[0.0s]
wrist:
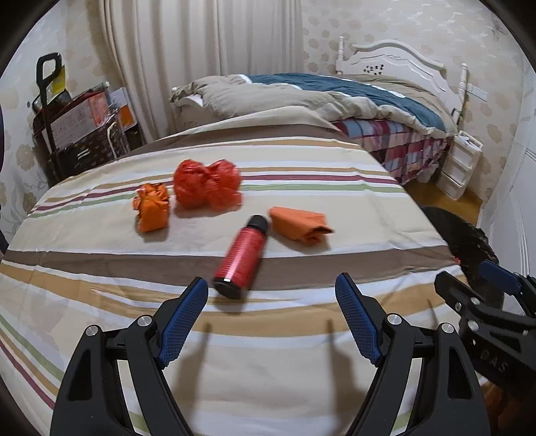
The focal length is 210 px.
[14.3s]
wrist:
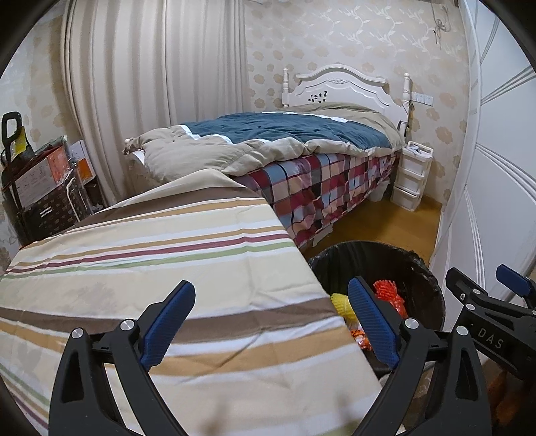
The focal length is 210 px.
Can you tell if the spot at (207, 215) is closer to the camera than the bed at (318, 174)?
Yes

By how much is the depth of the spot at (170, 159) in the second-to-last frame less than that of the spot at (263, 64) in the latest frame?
182.5cm

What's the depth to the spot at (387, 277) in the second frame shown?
38.6cm

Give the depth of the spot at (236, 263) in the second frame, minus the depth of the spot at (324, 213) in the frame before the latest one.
5.6cm

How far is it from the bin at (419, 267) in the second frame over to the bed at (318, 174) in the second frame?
52.9cm

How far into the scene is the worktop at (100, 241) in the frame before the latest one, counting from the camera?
17.7cm

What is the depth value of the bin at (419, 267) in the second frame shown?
32.0cm

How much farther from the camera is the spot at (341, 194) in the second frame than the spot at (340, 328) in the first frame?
83.3cm

